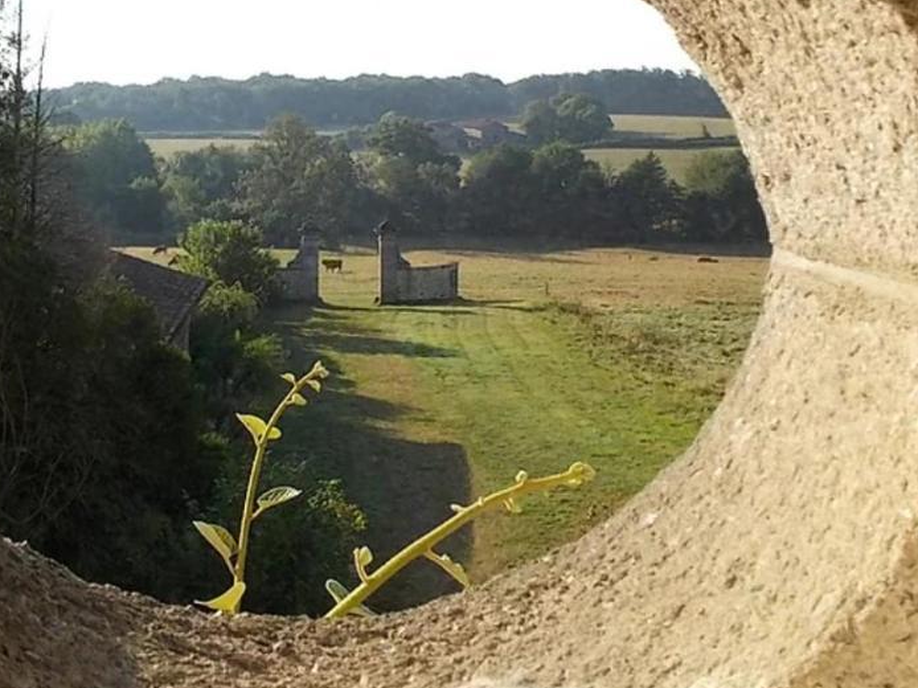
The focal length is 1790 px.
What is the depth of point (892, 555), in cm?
67.5
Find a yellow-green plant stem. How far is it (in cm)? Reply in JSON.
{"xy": [453, 527], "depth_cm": 89.9}
